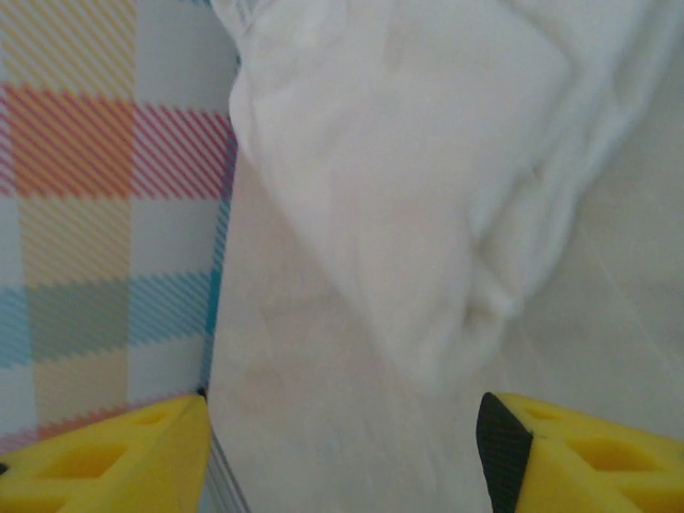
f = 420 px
The distance from the camera to pixel (298, 422) is 30.8 cm.
Pixel (298, 422) and pixel (611, 182) sit about 25.5 cm from each other.
Of pixel (311, 483) and pixel (264, 460), the shallower in depth is pixel (311, 483).
Relative to the camera, pixel (546, 264) sits at a depth of 15.1 cm.
The actual distance between pixel (271, 250) and pixel (311, 483) is close to 17.2 cm.
Pixel (271, 250) has a depth from the camera of 32.4 cm.
